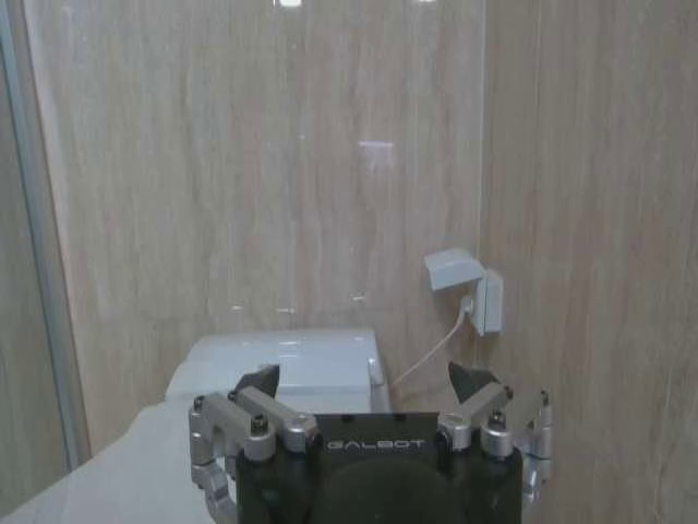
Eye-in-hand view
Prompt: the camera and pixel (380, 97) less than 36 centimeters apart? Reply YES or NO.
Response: NO

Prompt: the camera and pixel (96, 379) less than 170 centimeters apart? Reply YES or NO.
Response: YES

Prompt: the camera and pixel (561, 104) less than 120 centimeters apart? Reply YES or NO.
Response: YES

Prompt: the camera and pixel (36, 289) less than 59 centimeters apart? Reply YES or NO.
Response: NO

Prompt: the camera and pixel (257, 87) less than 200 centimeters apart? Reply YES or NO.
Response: YES

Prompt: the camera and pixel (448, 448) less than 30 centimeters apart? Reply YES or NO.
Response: YES

